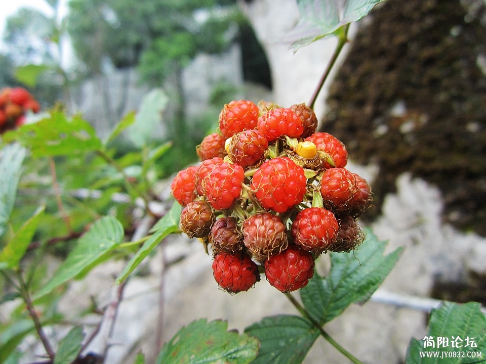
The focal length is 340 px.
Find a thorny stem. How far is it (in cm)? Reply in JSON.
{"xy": [35, 318], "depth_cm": 12.5}
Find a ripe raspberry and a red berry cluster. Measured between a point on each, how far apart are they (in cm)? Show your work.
Ripe raspberry: at (279, 184), depth ~ 7.6 cm
Red berry cluster: at (270, 195), depth ~ 7.8 cm
Offset across the image ~ 0.3 cm
Depth offset = 7.8 - 7.6 = 0.2 cm
Distance = sqrt(offset across the image**2 + depth offset**2) = sqrt(0.3**2 + 0.2**2) = 0.4 cm
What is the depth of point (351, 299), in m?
0.113
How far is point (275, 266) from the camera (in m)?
0.081
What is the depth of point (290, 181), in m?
0.078
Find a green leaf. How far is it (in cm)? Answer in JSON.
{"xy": [349, 279], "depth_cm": 11.9}
